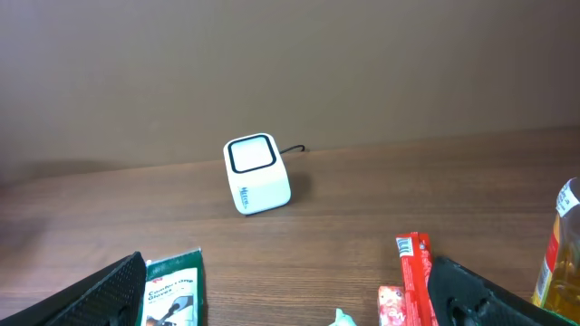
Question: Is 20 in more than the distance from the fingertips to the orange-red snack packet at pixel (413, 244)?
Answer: yes

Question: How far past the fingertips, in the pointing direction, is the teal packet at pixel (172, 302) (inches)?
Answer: 6.3

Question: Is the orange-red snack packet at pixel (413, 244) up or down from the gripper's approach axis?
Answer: down

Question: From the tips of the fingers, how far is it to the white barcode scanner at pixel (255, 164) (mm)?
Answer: 377

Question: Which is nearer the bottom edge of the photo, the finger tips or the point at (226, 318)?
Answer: the point at (226, 318)

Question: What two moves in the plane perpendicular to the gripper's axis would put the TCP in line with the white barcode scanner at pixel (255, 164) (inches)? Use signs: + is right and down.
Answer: (-2.1, +5.0)

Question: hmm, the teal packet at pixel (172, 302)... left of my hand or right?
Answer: left

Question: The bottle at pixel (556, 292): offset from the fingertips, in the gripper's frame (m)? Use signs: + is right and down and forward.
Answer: (+0.178, +0.088, +0.069)

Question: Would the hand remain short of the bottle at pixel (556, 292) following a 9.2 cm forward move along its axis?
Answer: no

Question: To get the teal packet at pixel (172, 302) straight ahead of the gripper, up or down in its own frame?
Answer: down

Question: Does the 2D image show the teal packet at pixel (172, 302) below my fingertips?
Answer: yes

